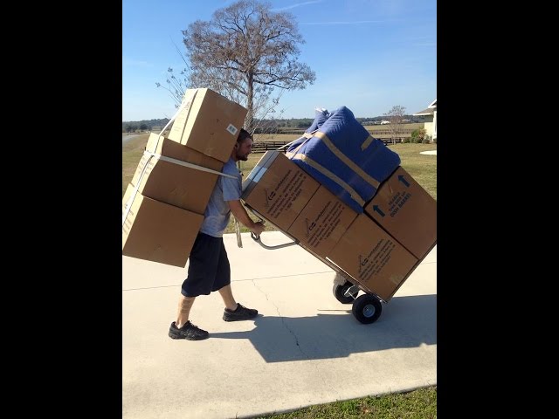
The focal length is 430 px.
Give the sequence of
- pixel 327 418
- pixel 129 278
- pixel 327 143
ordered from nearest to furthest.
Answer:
pixel 327 418 < pixel 327 143 < pixel 129 278

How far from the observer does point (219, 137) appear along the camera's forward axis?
293cm

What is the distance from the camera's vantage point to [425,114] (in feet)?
133

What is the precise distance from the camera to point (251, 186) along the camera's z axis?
10.2 feet

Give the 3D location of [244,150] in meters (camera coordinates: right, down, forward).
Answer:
(-0.27, -0.44, 3.22)

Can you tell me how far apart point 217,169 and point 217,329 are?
4.60 feet

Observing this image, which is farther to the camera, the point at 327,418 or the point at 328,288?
the point at 328,288

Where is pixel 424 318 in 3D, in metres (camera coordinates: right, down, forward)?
(1.28, 0.96, 3.79)

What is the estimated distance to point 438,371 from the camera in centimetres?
135

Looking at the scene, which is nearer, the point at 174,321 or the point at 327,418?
the point at 327,418

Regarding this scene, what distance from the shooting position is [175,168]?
2.87m

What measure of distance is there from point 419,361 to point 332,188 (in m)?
1.40

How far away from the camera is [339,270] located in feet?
11.6

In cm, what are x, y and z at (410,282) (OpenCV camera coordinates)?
(143, 79, 466)

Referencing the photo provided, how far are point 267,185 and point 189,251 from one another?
2.42 ft

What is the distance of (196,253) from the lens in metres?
3.23

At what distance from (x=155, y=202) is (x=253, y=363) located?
1330 mm

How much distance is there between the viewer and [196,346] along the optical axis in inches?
130

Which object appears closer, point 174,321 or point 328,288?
point 174,321

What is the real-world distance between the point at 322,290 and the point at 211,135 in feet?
7.16

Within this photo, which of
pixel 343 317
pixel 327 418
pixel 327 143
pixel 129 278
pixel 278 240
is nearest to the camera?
pixel 327 418

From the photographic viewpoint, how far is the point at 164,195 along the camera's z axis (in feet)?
9.50

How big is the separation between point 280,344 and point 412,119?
4275 cm
